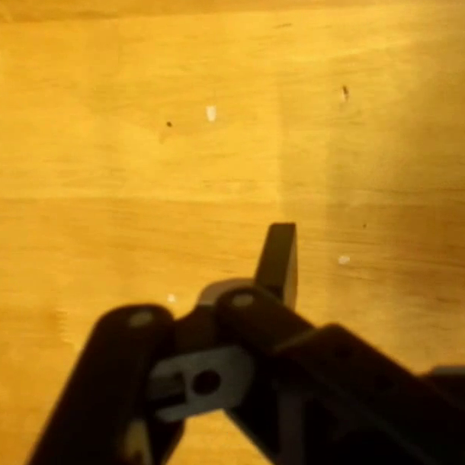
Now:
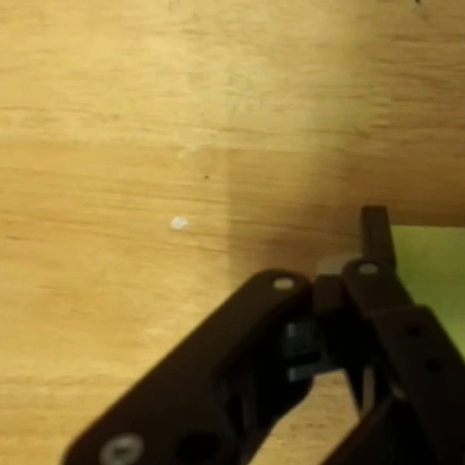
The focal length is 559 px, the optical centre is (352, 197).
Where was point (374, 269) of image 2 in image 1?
on the gripper
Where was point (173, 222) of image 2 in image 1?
[339, 259]
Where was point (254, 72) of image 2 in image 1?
[399, 149]
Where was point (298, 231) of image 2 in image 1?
[432, 264]
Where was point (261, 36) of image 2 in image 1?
[404, 124]
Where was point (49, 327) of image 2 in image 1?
hidden
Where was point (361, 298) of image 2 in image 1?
on the gripper
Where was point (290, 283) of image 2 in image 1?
on the gripper
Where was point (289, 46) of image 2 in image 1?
[424, 130]
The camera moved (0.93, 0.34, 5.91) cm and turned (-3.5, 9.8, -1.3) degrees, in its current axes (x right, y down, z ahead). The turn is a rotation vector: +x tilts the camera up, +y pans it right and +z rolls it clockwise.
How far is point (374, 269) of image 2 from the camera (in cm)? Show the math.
In image 1: it moves with the camera, so can't triangulate
Depth ≈ 12.5 cm
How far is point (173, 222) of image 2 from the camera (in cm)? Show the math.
In image 1: (339, 259)
Lens distortion: small
Without the rotation = (339, 259) rotated by (3.5, -9.8, 1.3) degrees = (241, 224)
Shift in x = 241 − 173 = 68 px
Pixels from centre = 241 − 352 = -111 px
Depth = (focal length × move right − pixels from centre × move ahead) ÷ shift = (559 × 0.93 − (-111) × 5.91) ÷ 68 = (519.87 − (-656.01)) ÷ 68 = 1175.88 ÷ 68 = 17.3 cm
